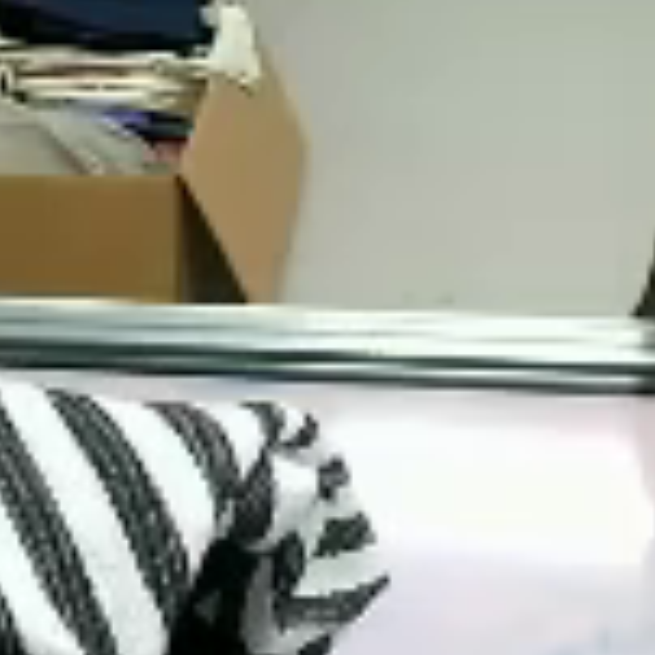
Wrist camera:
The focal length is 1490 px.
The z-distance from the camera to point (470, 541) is 1.063m.
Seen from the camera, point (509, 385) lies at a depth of 1.225m.
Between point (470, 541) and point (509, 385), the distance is 0.197m.
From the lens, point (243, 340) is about 1.211m away.
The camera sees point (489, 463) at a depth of 1.142m.
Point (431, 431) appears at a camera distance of 1.174m.
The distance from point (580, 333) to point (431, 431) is 0.155m.
